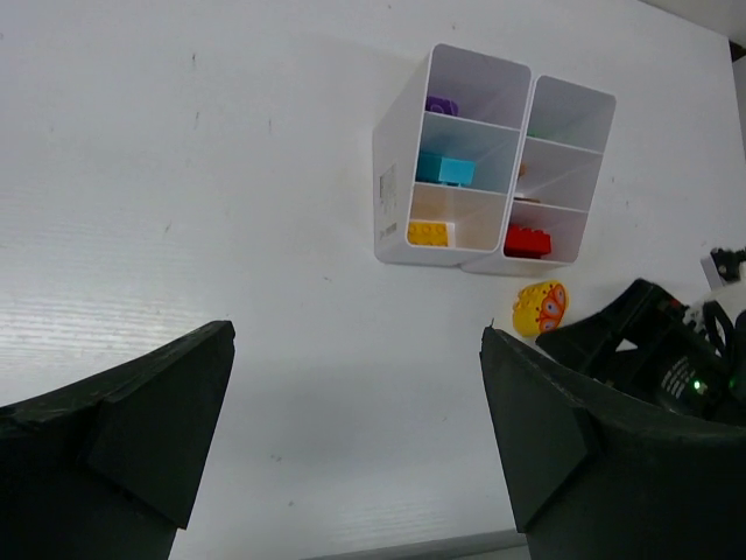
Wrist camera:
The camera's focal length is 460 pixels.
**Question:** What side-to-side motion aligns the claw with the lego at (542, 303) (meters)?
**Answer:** Around 0.180 m to the right.

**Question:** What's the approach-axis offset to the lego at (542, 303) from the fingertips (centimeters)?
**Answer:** Roughly 20.5 cm.

